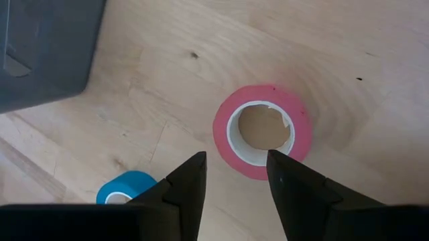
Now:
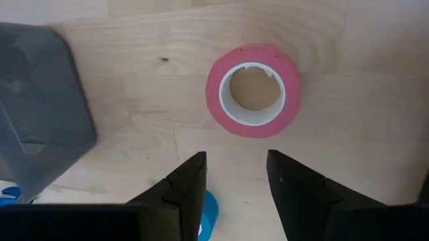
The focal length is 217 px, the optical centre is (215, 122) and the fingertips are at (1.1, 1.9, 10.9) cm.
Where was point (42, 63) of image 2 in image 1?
out of view
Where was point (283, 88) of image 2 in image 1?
[293, 143]
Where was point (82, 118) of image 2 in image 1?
[81, 63]
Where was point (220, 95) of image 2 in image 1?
[231, 118]
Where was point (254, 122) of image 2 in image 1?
[248, 159]
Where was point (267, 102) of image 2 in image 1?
[268, 145]
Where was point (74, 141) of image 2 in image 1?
[61, 82]
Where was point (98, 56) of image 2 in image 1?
[133, 15]
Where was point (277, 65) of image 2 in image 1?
[298, 120]
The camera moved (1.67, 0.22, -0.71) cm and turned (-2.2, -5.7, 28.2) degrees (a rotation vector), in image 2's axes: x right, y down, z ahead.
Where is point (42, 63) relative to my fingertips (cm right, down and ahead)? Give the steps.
Same point in image 1: out of view, so can't triangulate
Depth by eye: about 17.0 cm
Right of the camera: about -13.7 cm
Down from the camera: about -4.7 cm
Offset = (right, down, depth) - fingertips = (-13.7, -4.7, 17.0) - (1.1, 1.9, 10.9) = (-14.8, -6.6, 6.1) cm
If I closed now, would that point be between the fingertips? no
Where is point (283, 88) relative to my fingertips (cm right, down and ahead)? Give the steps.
Same point in image 1: (293, 143)
Lens distortion: small
Without the rotation = (293, 143) rotated by (2.2, 5.7, -28.2) degrees = (316, 89)
Disparity in x = 316 - 283 = 33 px
Pixels from centre = 316 - 215 = 101 px
Depth = (focal length * move right - pixels from centre * move ahead) / disparity = (217 * 1.67 - 101 * (-0.71)) / 33 = (362.39 - (-71.71)) / 33 = 434.1 / 33 = 13.2 cm
Right of the camera = (x - centre x) * depth / focal length = (283 - 215) * 13.2 / 217 = 4.1 cm
Down from the camera = (y - centre y) * depth / focal length = (88 - 122) * 13.2 / 217 = -2.1 cm
Offset = (right, down, depth) - fingertips = (4.1, -2.1, 13.2) - (1.1, 1.9, 10.9) = (3.0, -4.0, 2.3) cm
If I closed now, would that point be between the fingertips? no
